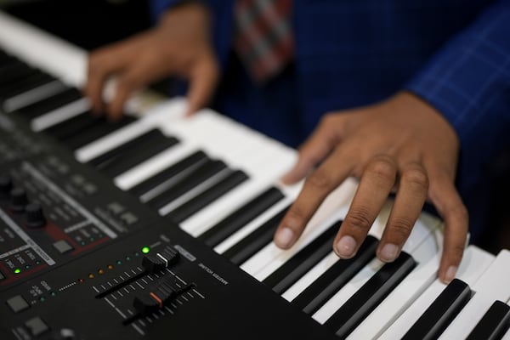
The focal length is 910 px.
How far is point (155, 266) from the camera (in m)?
0.635
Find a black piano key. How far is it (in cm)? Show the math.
Location: (241, 217)
Opposite edges: (204, 241), (280, 190)
Size in pixels = sqrt((280 - 204)^2 + (241 - 190)^2) = 92 px
True size: about 7.2 cm
Depth = focal length * true size / size in pixels = 910 * 7.2 / 92 = 71.2 cm
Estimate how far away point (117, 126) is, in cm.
85.9
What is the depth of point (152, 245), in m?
0.666
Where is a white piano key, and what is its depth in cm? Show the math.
Location: (367, 276)
Opposite edges: (314, 318), (430, 229)
Size in pixels = sqrt((430 - 314)^2 + (318 - 229)^2) = 146 px
True size: about 10.3 cm
Depth = focal length * true size / size in pixels = 910 * 10.3 / 146 = 64.2 cm
